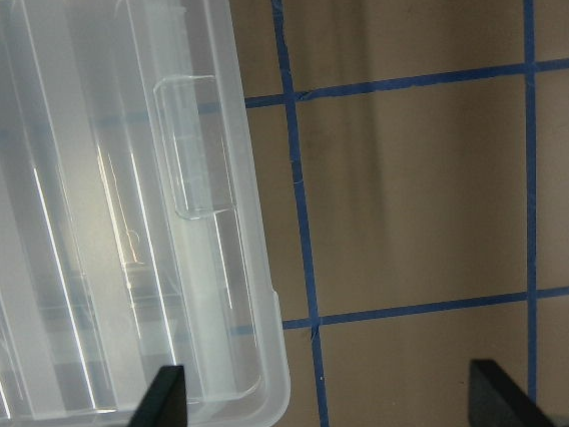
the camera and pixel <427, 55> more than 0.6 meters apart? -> no
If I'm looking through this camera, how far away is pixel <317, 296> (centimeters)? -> roughly 50.1 centimeters
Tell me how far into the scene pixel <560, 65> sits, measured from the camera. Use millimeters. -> roughly 446 millimeters
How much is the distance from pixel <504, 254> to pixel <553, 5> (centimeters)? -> roughly 24.8 centimeters
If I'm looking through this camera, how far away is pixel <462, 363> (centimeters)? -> roughly 52.2 centimeters
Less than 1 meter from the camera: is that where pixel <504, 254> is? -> yes
